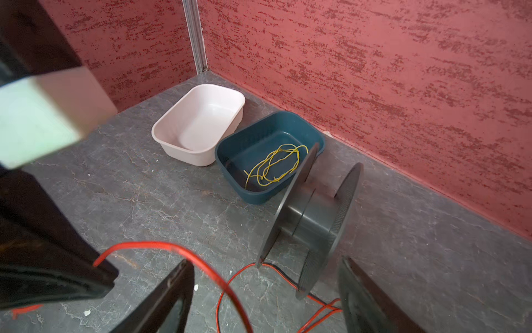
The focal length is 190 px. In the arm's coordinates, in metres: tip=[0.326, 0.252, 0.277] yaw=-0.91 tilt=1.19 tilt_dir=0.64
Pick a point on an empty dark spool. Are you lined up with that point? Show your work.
Empty dark spool: at (313, 219)
Spot straight below the gripper: (252, 316)
Offset right in the image ≈ 0.077 m
Offset up in the image ≈ 0.088 m
Image right, in the arm's axes = (cos(yaw), sin(yaw)) = (cos(-0.91), sin(-0.91)) = (0.614, -0.790)
Image up, in the arm's axes = (-sin(yaw), cos(yaw)) = (0.790, 0.614)
Move = offset right × image right + offset up × image up = 0.077 × (0.614, -0.790) + 0.088 × (0.790, 0.614) = (0.117, -0.007) m
Target = tip + move = (0.326, 0.252) + (0.117, -0.007) = (0.443, 0.245) m
Length of the move = √(0.117² + (-0.007)²) = 0.117 m
Lined up (within 0.02 m)? 0.117 ≥ 0.02, so no
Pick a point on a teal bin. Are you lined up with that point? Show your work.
Teal bin: at (259, 197)
Spot straight below the gripper: (252, 316)
Offset right in the image ≈ 0.007 m
Offset up in the image ≈ 0.167 m
Image right, in the arm's axes = (cos(yaw), sin(yaw)) = (cos(-0.91), sin(-0.91)) = (0.614, -0.790)
Image up, in the arm's axes = (-sin(yaw), cos(yaw)) = (0.790, 0.614)
Move = offset right × image right + offset up × image up = 0.007 × (0.614, -0.790) + 0.167 × (0.790, 0.614) = (0.136, 0.097) m
Target = tip + move = (0.326, 0.252) + (0.136, 0.097) = (0.462, 0.349) m
Length of the move = √(0.136² + 0.097²) = 0.167 m
Lined up (within 0.02 m)? 0.167 ≥ 0.02, so no
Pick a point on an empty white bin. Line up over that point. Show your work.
Empty white bin: at (184, 150)
Spot straight below the gripper: (252, 316)
Offset right in the image ≈ -0.157 m
Offset up in the image ≈ 0.261 m
Image right, in the arm's axes = (cos(yaw), sin(yaw)) = (cos(-0.91), sin(-0.91)) = (0.614, -0.790)
Image up, in the arm's axes = (-sin(yaw), cos(yaw)) = (0.790, 0.614)
Move = offset right × image right + offset up × image up = -0.157 × (0.614, -0.790) + 0.261 × (0.790, 0.614) = (0.110, 0.284) m
Target = tip + move = (0.326, 0.252) + (0.110, 0.284) = (0.436, 0.536) m
Length of the move = √(0.110² + 0.284²) = 0.305 m
Lined up to begin with (within 0.02 m)? 0.305 ≥ 0.02, so no
